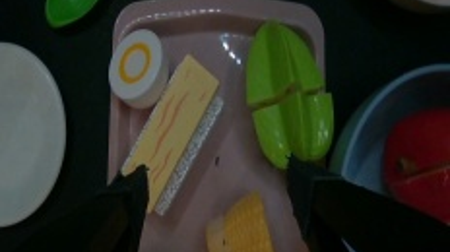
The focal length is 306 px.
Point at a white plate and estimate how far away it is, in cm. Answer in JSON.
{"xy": [4, 130], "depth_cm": 24.1}
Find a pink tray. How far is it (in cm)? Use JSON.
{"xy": [202, 20], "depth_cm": 23.0}
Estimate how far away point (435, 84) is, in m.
0.179
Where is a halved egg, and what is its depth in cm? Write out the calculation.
Pixel: (138, 65)
Opposite edges: (109, 68), (167, 68)
Apparent size = 167 - 109 = 58 px
True size ≈ 4.1 cm
Distance = focal length * true size / apparent size = 306 * 4.1 / 58 = 21.6 cm
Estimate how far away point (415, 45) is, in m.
0.226
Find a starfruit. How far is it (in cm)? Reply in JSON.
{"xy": [287, 92], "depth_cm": 19.0}
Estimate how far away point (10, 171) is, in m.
0.238
